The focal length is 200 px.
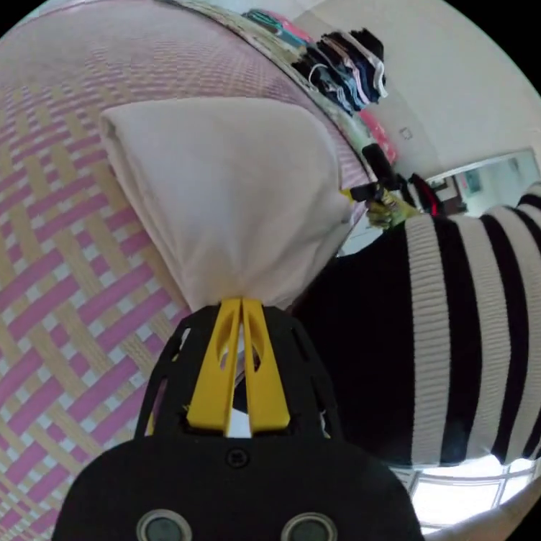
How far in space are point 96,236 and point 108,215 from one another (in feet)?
0.061

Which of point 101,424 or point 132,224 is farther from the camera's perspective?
point 132,224

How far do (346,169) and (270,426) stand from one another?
589mm

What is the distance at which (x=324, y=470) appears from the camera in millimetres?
36

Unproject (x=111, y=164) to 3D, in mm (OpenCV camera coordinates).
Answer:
(-124, -92, 121)

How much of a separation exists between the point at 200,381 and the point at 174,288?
9.0 centimetres

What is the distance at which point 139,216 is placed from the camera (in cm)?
12.8

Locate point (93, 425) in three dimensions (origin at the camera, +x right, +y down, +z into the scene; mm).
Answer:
(-112, 95, 70)

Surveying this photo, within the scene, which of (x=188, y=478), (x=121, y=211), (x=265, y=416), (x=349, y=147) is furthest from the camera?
(x=349, y=147)

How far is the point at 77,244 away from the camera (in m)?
0.096

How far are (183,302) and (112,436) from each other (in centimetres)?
11.2

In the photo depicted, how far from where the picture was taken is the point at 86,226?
10.3 cm

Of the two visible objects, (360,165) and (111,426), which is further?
(360,165)

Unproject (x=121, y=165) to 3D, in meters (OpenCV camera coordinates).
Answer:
(-0.114, -0.089, 0.123)

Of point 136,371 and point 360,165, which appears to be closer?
point 136,371

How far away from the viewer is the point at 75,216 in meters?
0.098

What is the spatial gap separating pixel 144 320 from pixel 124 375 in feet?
0.133

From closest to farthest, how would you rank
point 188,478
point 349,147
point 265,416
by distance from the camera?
point 188,478 → point 265,416 → point 349,147

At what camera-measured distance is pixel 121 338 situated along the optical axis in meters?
0.103

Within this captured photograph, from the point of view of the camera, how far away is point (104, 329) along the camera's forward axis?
0.097m

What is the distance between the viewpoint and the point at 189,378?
2.58 inches

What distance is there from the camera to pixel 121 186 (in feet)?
0.411
